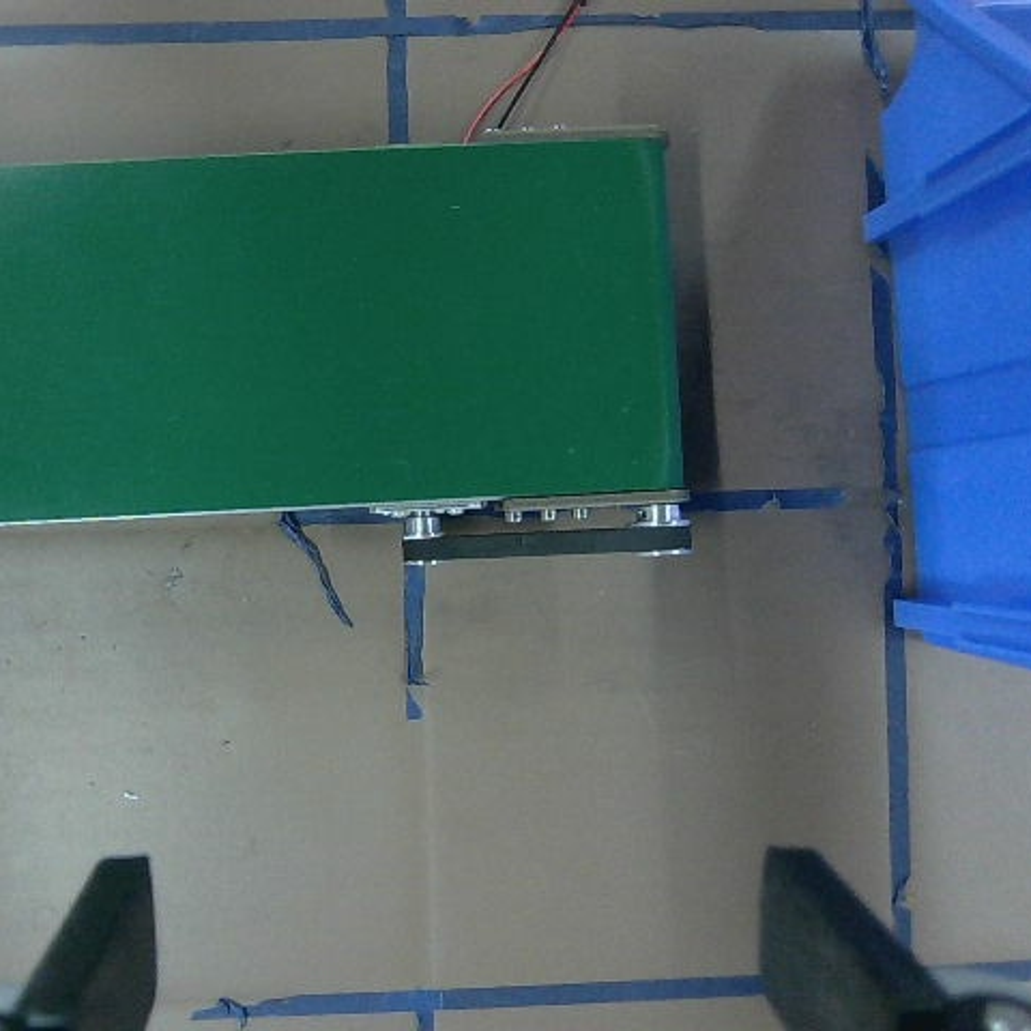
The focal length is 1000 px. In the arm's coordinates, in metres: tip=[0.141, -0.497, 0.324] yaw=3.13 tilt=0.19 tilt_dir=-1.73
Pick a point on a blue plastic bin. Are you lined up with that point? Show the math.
Blue plastic bin: pixel (967, 220)
Where the gripper would land: (388, 683)
Error right in the image ≈ 0.248 m
Error up in the image ≈ 0.197 m
Image right, in the arm's axes = (cos(yaw), sin(yaw)) = (cos(3.13), sin(3.13)) = (-1.000, 0.012)
Image up, in the arm's axes = (-sin(yaw), cos(yaw)) = (-0.012, -1.000)
Move = error right × image right + error up × image up = 0.248 × (-1.000, 0.012) + 0.197 × (-0.012, -1.000) = (-0.250, -0.194) m
Goal = tip + move = (0.141, -0.497) + (-0.250, -0.194) = (-0.109, -0.691) m
Length of the move = √((-0.250)² + (-0.194)²) = 0.316 m
Lined up (within 0.02 m)? 0.316 ≥ 0.02, so no
